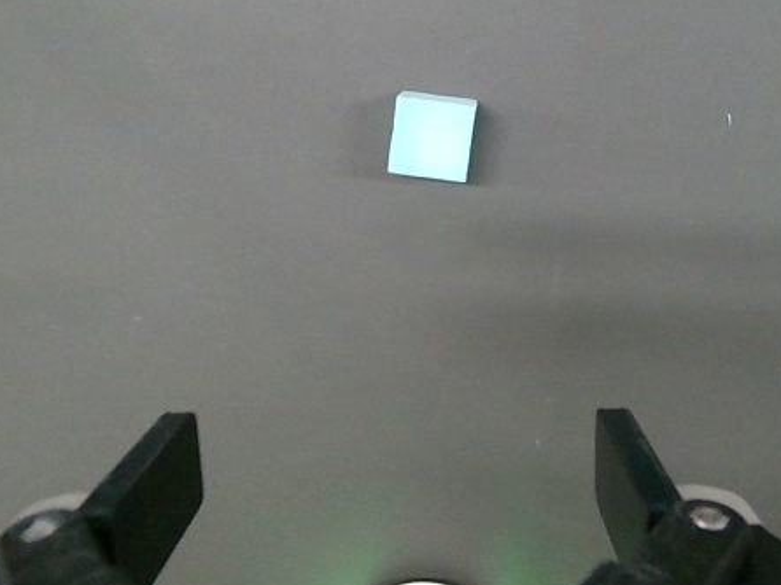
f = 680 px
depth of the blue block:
50.8 centimeters
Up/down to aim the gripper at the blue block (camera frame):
up
